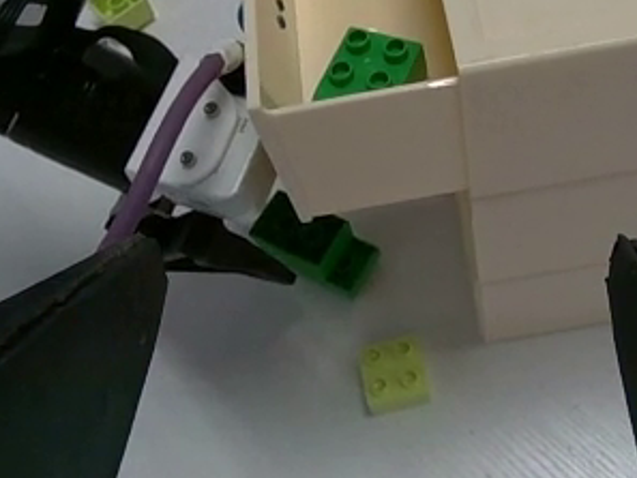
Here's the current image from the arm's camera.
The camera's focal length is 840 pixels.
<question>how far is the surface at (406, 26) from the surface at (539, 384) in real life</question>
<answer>8.0 inches</answer>
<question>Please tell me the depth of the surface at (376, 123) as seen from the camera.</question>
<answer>10.4 inches</answer>
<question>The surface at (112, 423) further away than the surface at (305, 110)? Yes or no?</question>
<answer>no</answer>
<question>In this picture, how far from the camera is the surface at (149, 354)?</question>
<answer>6.0 inches</answer>
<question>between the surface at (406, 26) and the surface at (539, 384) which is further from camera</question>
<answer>the surface at (539, 384)</answer>
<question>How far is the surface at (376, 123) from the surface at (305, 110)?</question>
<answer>1.0 inches</answer>
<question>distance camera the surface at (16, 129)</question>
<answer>14.2 inches</answer>
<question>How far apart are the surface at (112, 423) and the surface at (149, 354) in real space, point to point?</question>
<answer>0.8 inches</answer>
